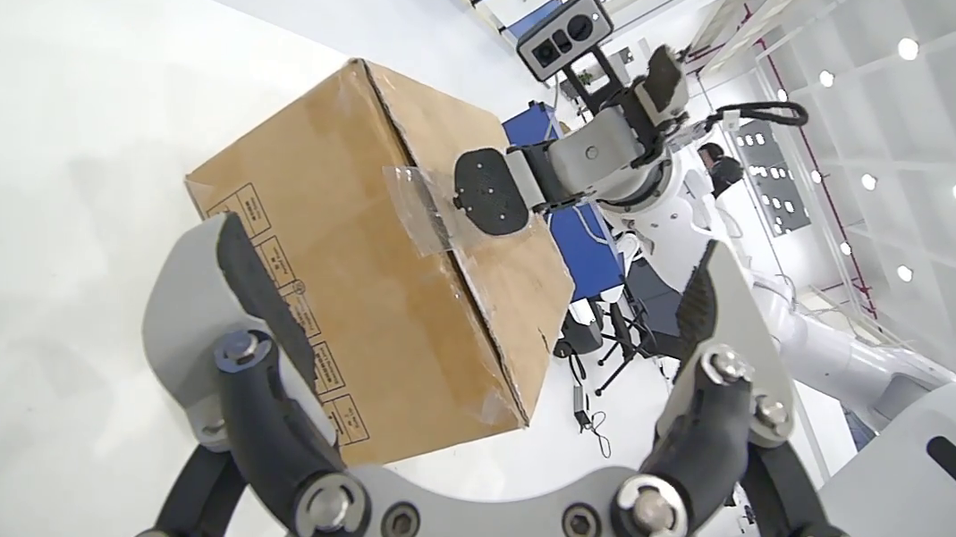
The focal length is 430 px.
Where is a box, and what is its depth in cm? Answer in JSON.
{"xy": [433, 353], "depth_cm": 25.7}
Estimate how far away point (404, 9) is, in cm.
316.7
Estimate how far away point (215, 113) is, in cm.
34.8
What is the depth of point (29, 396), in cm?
17.6
